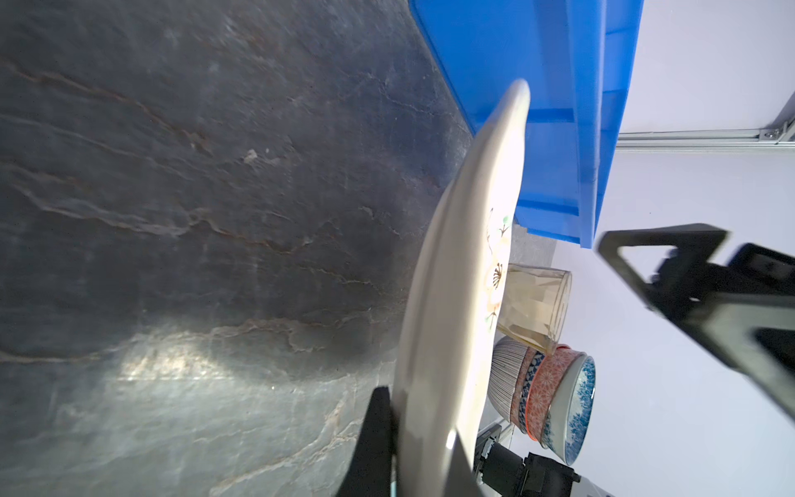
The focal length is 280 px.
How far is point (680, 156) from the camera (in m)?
0.716
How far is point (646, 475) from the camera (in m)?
0.587
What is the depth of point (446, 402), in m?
0.060
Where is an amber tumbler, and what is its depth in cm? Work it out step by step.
Position in the image: (533, 305)
Edge pixels: (526, 344), (542, 267)
Apparent size = sqrt((542 - 526)**2 + (344 - 267)**2) = 79 px
Physical size ~ 7.4 cm
Distance = focal length * physical size / apparent size = 280 * 7.4 / 79 = 26.2 cm
